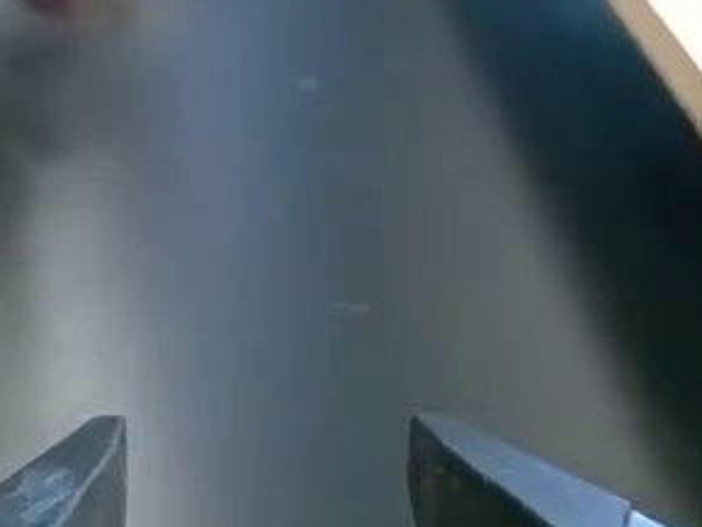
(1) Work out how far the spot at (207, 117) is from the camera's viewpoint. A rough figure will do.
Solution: 25 centimeters
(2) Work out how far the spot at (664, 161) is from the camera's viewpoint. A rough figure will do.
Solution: 27 centimeters
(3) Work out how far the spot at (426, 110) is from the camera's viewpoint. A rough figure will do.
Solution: 26 centimeters
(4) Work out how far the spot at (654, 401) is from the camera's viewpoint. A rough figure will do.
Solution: 21 centimeters
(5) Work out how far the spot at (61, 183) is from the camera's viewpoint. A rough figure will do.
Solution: 22 centimeters
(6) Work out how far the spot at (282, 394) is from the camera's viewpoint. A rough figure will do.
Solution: 19 centimeters
